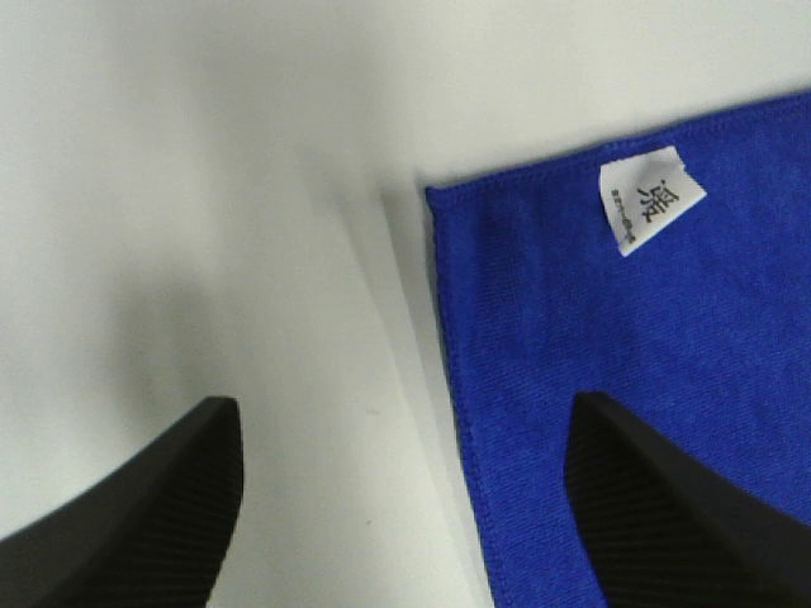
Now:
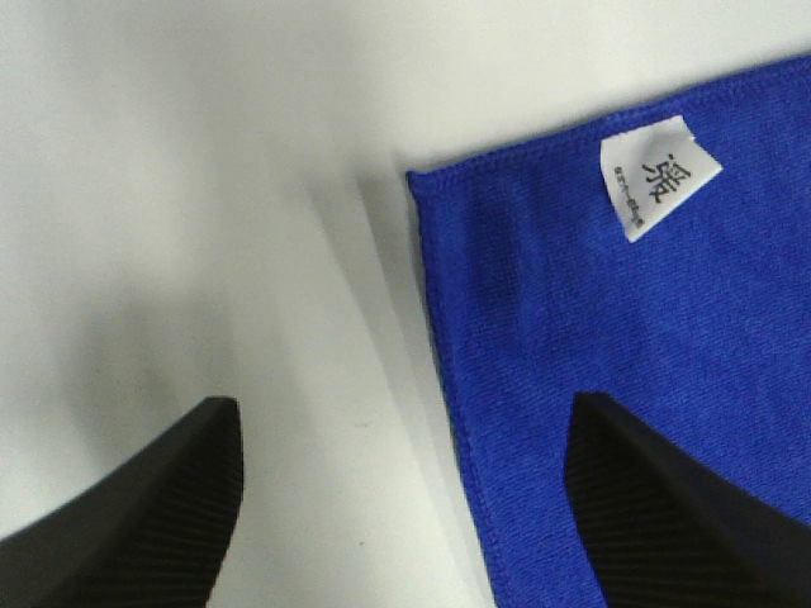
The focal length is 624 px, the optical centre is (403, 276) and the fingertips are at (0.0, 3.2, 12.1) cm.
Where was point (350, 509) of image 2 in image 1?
[359, 491]
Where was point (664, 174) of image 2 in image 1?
[656, 197]
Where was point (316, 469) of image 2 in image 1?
[329, 452]
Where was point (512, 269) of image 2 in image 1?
[516, 277]
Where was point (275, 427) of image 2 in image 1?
[293, 411]
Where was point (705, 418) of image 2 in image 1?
[690, 422]
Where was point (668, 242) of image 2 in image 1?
[659, 259]
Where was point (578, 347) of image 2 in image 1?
[574, 351]
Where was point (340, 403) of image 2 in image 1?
[354, 391]
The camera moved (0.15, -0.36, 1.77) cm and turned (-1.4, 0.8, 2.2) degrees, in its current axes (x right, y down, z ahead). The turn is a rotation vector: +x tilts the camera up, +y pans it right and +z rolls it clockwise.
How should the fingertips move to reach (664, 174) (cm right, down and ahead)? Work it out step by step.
Match in image 1: (656, 197)
Lens distortion: small
With the camera's turn undone = (656, 197) rotated by (1.4, -0.8, -2.2) degrees = (643, 172)
Parallax in x = 643 − 664 = -21 px
Pixels from centre = 643 − 403 = 240 px
Depth = (focal length × move right − pixels from centre × move ahead) ÷ parallax = (624 × 0.15 − 240 × 1.77) ÷ (-21) = (93.6 − 424.8) ÷ (-21) = -331.2 ÷ (-21) = 15.8 cm
Right of the camera = (x − centre x) × depth ÷ focal length = (664 − 403) × 15.8 ÷ 624 = 6.6 cm
Down from the camera = (y − centre y) × depth ÷ focal length = (174 − 276) × 15.8 ÷ 624 = -2.6 cm
Offset = (right, down, depth) − fingertips = (6.6, -2.6, 15.8) − (0.0, 3.2, 12.1) = (6.6, -5.8, 3.7) cm
Between the fingers? no
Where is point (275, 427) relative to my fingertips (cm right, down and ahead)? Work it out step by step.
Match in image 1: (293, 411)
Lens distortion: small
With the camera's turn undone = (293, 411) rotated by (1.4, -0.8, -2.2) degrees = (290, 400)
Parallax in y = 400 − 427 = -27 px
Pixels from centre = 400 − 276 = 124 px
Depth = (focal length × move down − pixels from centre × move ahead) ÷ parallax = (624 × (-0.36) − 124 × 1.77) ÷ (-27) = (-224.64 − 219.48) ÷ (-27) = -444.12 ÷ (-27) = 16.4 cm
Right of the camera = (x − centre x) × depth ÷ focal length = (275 − 403) × 16.4 ÷ 624 = -3.4 cm
Down from the camera = (y − centre y) × depth ÷ focal length = (427 − 276) × 16.4 ÷ 624 = 4.0 cm
Offset = (right, down, depth) − fingertips = (-3.4, 4.0, 16.4) − (0.0, 3.2, 12.1) = (-3.4, 0.8, 4.3) cm
Between the fingers? no
